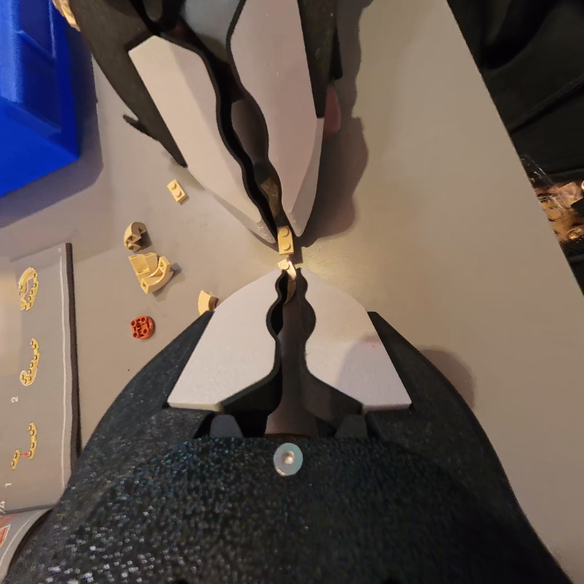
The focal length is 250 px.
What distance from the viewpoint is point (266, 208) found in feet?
0.418

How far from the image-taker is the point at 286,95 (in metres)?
0.095

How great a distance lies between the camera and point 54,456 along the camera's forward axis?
0.164m

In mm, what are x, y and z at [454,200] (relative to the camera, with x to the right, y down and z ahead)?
(89, -50, 134)

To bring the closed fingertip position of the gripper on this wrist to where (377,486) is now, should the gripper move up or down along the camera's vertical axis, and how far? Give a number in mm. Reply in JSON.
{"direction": "down", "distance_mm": 47}

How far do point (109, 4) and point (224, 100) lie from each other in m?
0.044

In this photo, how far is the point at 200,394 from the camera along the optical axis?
0.065 m

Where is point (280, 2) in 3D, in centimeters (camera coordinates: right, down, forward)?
(-0.4, -9.6, 8.1)

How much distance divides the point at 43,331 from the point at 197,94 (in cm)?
20.5

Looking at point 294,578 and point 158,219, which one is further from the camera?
point 158,219

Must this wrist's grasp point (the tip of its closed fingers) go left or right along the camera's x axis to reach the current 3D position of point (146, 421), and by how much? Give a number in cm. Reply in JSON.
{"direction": "left", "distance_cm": 3.4}

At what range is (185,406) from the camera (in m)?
0.062

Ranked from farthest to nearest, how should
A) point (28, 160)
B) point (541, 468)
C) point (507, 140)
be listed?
point (28, 160), point (507, 140), point (541, 468)

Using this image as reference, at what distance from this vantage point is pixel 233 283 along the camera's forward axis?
6.21 inches

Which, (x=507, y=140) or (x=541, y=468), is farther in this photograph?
(x=507, y=140)

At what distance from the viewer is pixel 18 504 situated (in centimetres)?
16.4

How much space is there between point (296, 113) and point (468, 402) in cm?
15.3

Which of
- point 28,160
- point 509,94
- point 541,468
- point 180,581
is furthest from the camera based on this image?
point 28,160

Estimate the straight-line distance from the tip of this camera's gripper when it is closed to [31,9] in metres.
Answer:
0.278

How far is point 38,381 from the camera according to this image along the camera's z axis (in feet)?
0.586

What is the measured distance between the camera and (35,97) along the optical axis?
164 millimetres

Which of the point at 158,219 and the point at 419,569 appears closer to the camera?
the point at 419,569

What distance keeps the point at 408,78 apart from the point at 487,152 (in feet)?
0.219

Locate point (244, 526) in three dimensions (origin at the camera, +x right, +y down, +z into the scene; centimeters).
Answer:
(-0.8, 3.9, 4.1)

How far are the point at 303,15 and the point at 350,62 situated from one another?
0.102 metres

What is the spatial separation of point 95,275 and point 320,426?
191mm

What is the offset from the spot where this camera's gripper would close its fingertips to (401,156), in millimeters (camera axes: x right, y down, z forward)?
(65, -69, 1)
